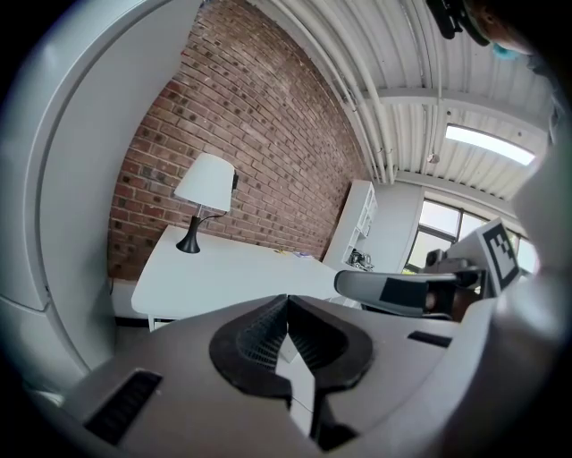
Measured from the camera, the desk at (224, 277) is 41.4 centimeters away.
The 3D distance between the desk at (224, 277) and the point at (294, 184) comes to 96.1 centimeters.
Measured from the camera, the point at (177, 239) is 50.4 centimeters away.
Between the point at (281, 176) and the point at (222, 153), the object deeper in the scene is the point at (281, 176).
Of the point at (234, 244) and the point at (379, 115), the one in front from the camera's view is the point at (234, 244).
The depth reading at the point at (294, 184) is 116.0 centimeters.
